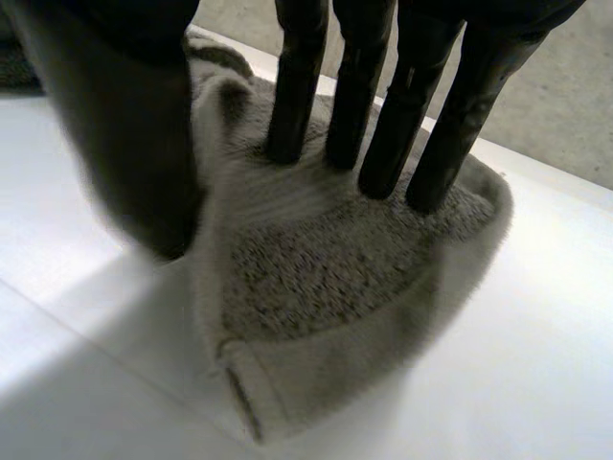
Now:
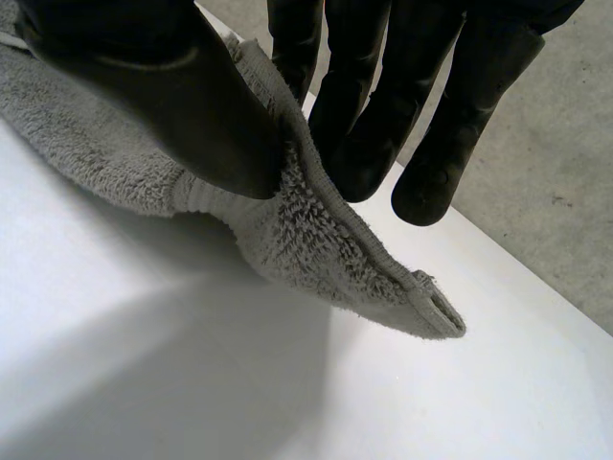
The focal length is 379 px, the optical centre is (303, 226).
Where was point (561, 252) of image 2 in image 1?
out of view
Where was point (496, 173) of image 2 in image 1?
[569, 98]
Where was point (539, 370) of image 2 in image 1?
out of view
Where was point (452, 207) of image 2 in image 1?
[520, 154]
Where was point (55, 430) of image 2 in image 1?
out of view
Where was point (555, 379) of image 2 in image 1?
out of view
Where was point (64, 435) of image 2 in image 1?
out of view
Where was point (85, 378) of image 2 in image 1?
out of view
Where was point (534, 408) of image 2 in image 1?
out of view
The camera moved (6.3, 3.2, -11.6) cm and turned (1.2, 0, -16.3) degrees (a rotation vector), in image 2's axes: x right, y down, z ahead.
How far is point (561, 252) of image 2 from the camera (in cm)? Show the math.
Match in image 1: out of view, so can't triangulate
Depth by eye ≈ 57.3 cm
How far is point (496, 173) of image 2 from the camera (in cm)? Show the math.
Match in image 1: (569, 98)
Lens distortion: small
Without the rotation = (569, 98) rotated by (-1.2, 0, 16.3) degrees = (592, 186)
Shift in x = 592 - 496 = 96 px
Pixels from centre = 592 - 303 = 289 px
Depth = (focal length × move right - pixels from centre × move ahead) / shift = (379 × 6.3 - 289 × (-11.6)) / 96 = (2387.7 - (-3352.4)) / 96 = 5740.1 / 96 = 59.8 cm
